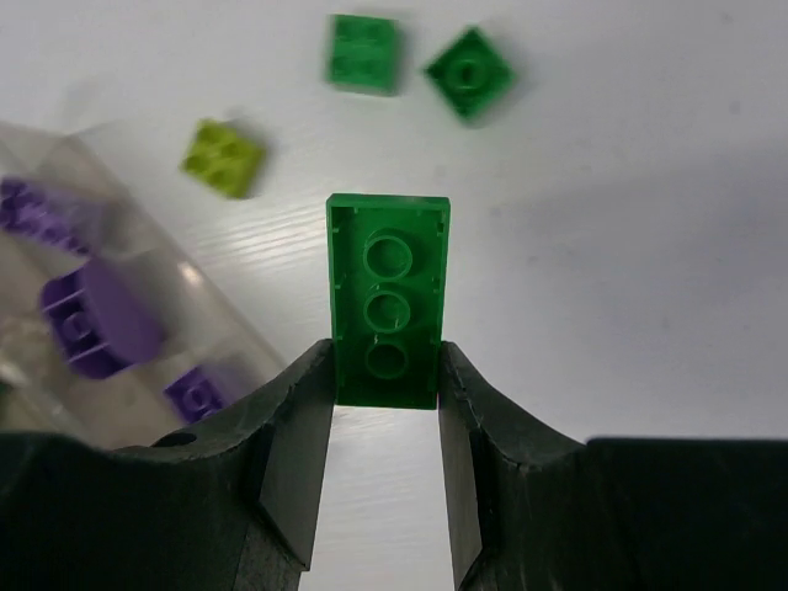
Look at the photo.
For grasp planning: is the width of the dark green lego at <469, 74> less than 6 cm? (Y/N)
Y
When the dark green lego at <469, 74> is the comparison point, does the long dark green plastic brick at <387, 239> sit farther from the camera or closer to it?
closer
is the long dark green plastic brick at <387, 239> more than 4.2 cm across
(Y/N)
N
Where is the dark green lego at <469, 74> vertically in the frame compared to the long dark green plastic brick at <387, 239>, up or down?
up
